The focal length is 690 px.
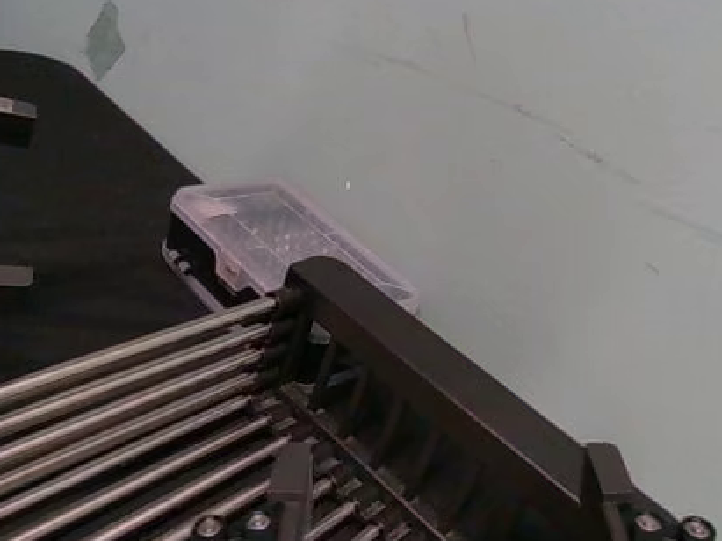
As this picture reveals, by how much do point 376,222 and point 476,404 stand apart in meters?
0.19

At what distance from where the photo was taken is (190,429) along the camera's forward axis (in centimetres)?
33.9

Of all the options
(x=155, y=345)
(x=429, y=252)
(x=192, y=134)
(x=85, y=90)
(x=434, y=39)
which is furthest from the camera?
(x=85, y=90)

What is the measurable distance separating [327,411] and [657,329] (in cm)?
17.3

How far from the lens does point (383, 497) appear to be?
1.087 ft

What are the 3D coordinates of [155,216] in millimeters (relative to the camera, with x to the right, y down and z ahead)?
(-149, -39, 519)

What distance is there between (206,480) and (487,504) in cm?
12.4

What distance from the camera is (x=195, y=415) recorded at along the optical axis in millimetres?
345

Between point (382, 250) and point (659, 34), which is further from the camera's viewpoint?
point (382, 250)

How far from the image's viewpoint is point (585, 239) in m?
0.35

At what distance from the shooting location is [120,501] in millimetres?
299

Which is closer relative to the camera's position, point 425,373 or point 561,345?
point 425,373

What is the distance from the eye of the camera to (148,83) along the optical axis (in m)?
0.63

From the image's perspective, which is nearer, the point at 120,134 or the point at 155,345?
the point at 155,345

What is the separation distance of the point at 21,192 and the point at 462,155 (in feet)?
1.02

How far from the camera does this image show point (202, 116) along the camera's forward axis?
580 mm

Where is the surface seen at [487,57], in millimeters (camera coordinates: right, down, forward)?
(70, -118, 375)

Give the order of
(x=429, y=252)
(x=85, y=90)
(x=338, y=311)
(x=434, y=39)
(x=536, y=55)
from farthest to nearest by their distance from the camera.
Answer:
1. (x=85, y=90)
2. (x=429, y=252)
3. (x=434, y=39)
4. (x=536, y=55)
5. (x=338, y=311)

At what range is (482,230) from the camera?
1.314 ft

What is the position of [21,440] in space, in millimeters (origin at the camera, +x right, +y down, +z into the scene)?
(-126, 63, 271)

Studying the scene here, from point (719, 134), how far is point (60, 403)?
0.971ft

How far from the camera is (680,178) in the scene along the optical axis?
313 millimetres

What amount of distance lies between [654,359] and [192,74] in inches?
16.78
